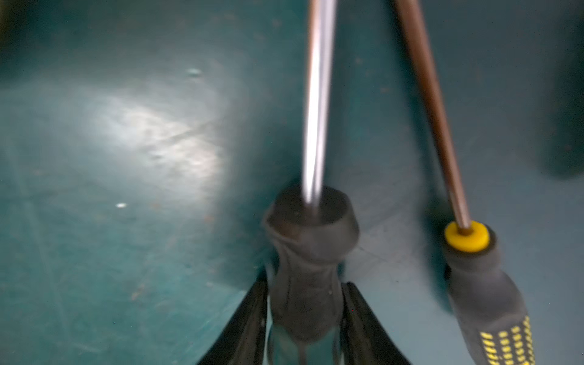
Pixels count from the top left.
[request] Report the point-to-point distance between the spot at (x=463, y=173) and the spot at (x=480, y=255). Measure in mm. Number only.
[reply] 31
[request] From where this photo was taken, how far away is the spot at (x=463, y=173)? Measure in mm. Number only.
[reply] 82
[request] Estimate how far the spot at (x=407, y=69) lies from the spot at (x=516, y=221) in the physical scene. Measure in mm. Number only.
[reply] 93
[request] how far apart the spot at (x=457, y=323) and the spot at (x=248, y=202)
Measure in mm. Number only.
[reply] 152
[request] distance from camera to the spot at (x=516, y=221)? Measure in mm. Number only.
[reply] 97
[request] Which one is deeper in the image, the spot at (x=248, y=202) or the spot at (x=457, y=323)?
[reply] spot at (x=457, y=323)
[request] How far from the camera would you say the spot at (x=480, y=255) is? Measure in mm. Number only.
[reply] 81
